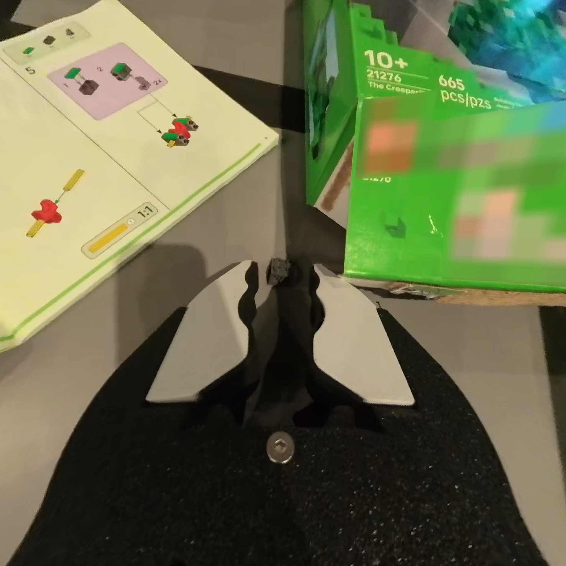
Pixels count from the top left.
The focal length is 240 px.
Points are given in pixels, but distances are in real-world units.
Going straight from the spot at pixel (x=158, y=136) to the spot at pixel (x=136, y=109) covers 2.6 centimetres.
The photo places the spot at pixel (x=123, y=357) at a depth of 12.6 centimetres.
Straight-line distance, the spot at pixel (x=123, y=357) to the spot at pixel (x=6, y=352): 5.3 centimetres.
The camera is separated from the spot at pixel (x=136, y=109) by 16.7 centimetres.
